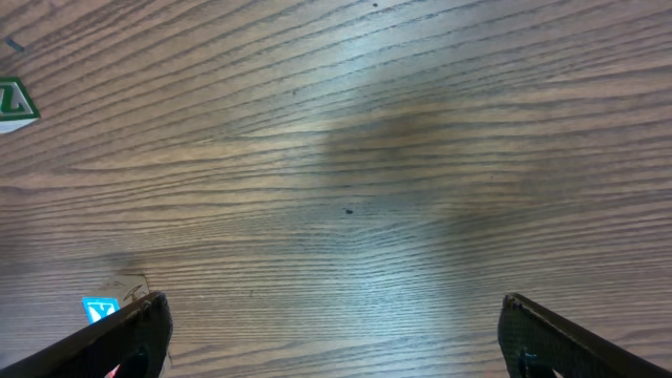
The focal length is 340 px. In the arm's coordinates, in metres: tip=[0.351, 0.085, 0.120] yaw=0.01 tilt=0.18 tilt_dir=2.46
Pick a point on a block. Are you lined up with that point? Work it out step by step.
Block: at (19, 111)
Spot straight below the gripper: (362, 180)
Offset right in the picture ≈ -0.236 m
Offset up in the picture ≈ 0.041 m
Picture right, in the arm's axes = (cos(yaw), sin(yaw)) = (cos(0.01), sin(0.01)) = (1.000, 0.010)
Picture up, in the arm's axes = (-sin(yaw), cos(yaw)) = (-0.010, 1.000)
Move = offset right · picture right + offset up · picture up = -0.236 · (1.000, 0.010) + 0.041 · (-0.010, 1.000) = (-0.236, 0.039) m
New position = tip + move = (0.351, 0.085) + (-0.236, 0.039) = (0.115, 0.124) m
Length of the move = √((-0.236)² + 0.039²) = 0.239 m
Lined up (within 0.02 m)? 0.239 ≥ 0.02, so no
